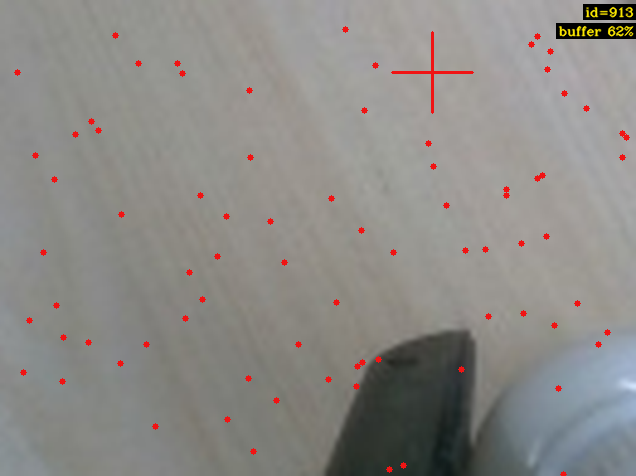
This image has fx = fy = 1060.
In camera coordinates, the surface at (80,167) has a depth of 16.5 cm.
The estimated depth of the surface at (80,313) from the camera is 16.3 cm.
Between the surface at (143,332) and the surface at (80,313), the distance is 0.9 cm.
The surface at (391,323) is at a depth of 15.7 cm.
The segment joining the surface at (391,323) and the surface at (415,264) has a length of 0.9 cm.
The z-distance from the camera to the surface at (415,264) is 15.8 cm.
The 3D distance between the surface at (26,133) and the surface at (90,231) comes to 1.7 cm.
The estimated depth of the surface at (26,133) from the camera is 16.6 cm.
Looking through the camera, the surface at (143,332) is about 16.1 cm away.
